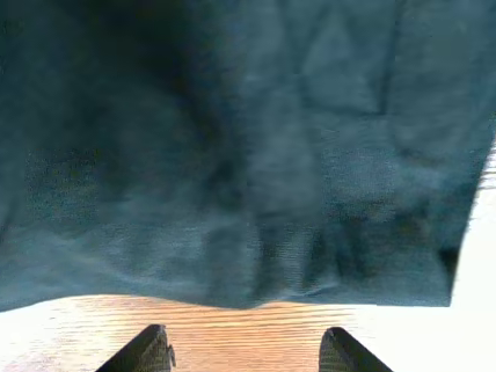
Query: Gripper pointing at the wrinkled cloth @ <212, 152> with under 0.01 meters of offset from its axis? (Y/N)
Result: N
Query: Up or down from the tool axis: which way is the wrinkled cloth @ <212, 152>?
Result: up
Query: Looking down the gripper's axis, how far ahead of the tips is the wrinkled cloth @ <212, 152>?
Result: 0.065 meters
